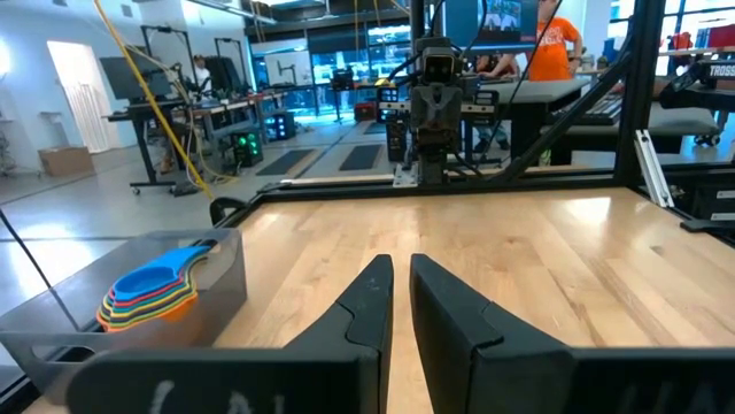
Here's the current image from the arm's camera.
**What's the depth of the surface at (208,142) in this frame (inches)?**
Roughly 186.7in.

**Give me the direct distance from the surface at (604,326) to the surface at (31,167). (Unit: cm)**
Approximately 652.7cm.

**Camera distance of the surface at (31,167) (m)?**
The surface at (31,167) sits about 4.846m away.

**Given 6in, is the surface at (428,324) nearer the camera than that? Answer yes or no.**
Yes

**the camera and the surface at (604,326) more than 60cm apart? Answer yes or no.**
No

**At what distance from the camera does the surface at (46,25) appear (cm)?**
Approximately 470.4cm.

